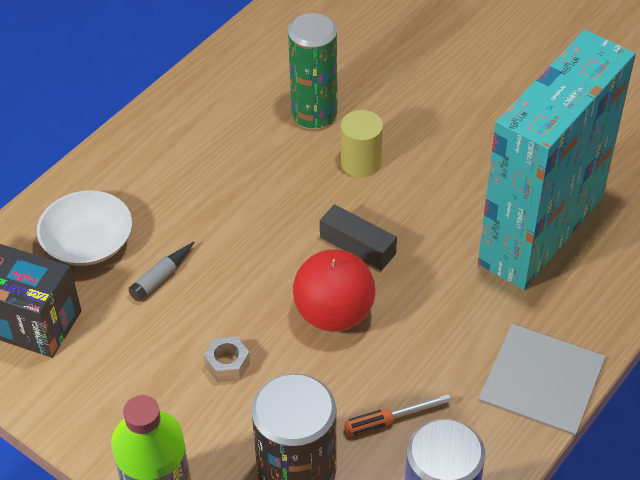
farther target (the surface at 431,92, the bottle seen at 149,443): surface at 431,92
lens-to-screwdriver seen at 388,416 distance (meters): 1.28
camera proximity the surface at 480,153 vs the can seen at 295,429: can seen at 295,429
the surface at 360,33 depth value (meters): 1.64
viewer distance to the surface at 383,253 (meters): 1.39
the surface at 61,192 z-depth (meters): 1.48
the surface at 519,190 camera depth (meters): 1.29
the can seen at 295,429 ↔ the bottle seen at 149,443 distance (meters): 0.13
